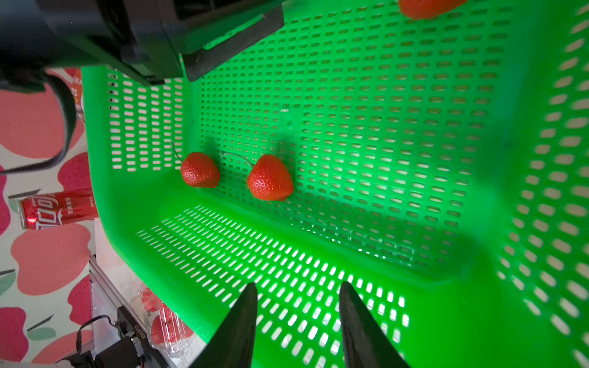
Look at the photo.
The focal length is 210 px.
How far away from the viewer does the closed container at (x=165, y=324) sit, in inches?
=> It's about 12.3 inches away.
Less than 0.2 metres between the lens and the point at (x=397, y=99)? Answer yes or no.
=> Yes
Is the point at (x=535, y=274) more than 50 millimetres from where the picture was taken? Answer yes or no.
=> Yes
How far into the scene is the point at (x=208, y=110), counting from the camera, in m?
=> 0.254 metres or so.
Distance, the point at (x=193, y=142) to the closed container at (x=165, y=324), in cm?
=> Straight line: 26.2 centimetres.
